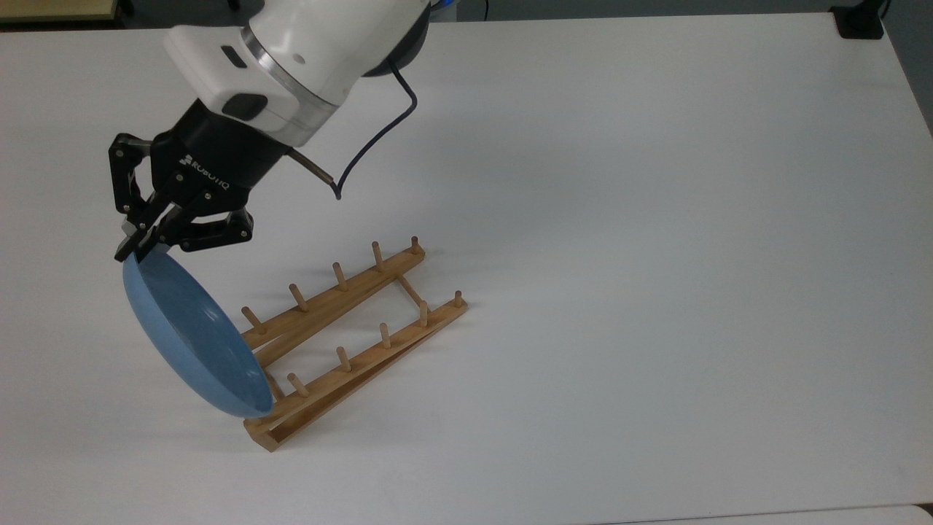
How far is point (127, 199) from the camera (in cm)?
51.6
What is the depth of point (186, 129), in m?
0.488
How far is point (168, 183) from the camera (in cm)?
50.8
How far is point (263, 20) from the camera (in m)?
0.461
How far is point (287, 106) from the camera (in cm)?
46.6
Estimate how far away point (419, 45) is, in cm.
59.4
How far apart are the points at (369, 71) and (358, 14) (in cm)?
15.6
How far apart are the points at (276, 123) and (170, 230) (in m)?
0.146
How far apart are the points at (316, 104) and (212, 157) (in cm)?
8.9
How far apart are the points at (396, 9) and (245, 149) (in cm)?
15.4
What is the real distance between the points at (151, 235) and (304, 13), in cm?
23.4
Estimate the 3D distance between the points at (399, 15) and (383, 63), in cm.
12.7
